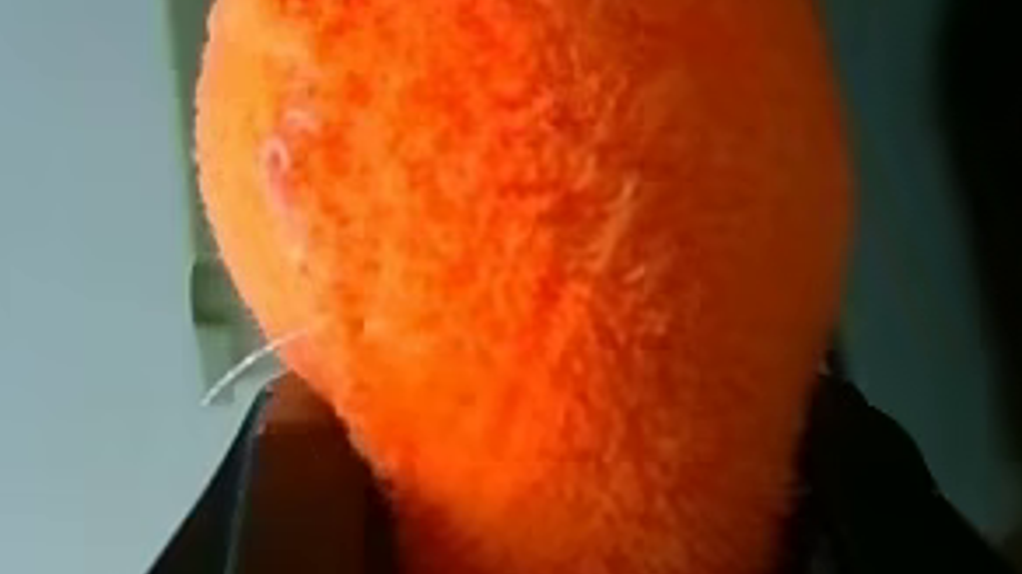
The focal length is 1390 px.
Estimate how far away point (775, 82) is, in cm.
7.2
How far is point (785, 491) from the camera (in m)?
0.075
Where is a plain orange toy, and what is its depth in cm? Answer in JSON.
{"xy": [516, 117], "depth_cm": 6.8}
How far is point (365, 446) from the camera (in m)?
0.074
